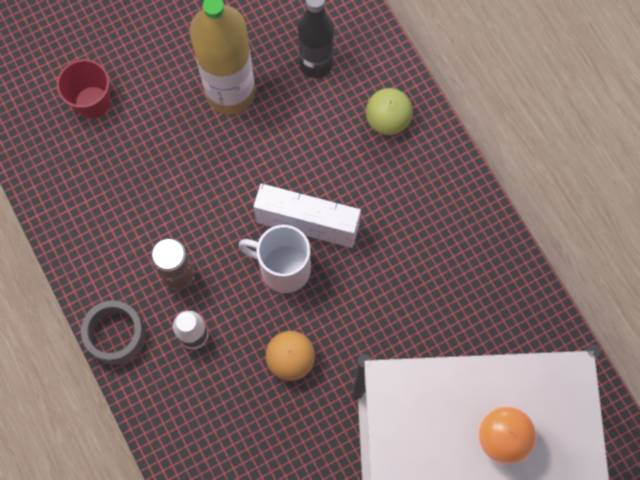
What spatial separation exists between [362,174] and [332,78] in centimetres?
18.7

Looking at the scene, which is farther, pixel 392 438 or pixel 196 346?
pixel 196 346

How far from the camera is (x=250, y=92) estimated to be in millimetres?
1866

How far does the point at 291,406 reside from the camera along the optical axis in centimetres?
175.7

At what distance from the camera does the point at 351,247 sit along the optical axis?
1830 millimetres

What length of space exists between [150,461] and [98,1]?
32.54 inches

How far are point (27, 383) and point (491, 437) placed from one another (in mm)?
1500

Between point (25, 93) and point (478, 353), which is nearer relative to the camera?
point (478, 353)

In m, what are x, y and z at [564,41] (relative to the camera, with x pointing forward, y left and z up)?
(2.813, -0.632, 0.513)

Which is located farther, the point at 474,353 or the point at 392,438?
the point at 474,353

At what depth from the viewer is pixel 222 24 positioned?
164.1 cm

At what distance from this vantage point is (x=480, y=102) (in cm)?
276.6

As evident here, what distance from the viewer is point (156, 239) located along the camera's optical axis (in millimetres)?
1837

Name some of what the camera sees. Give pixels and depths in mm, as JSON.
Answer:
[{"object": "can", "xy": [173, 264], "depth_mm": 1686}, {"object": "bottle", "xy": [190, 329], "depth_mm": 1691}]

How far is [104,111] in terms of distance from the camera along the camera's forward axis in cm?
189.1

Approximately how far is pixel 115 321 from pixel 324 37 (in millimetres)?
580

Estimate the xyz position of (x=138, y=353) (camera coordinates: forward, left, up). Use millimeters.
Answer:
(1782, 297, -186)

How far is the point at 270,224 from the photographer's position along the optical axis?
6.009ft
